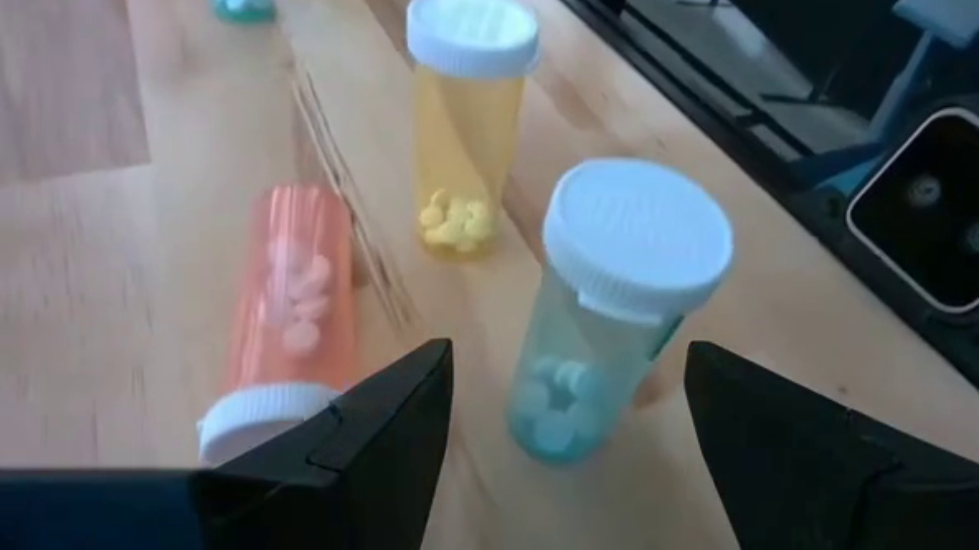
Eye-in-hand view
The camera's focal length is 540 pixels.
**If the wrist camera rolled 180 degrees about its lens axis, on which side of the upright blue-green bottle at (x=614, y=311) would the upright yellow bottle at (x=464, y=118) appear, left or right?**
Right.

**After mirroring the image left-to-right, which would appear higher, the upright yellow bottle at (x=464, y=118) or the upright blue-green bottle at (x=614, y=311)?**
The upright yellow bottle.

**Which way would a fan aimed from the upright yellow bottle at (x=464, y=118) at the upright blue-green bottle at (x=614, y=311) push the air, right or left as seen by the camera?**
Right.

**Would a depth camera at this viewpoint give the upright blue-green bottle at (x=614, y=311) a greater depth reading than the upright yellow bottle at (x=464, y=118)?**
No.

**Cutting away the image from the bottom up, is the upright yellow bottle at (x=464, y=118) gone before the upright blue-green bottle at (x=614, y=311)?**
No.

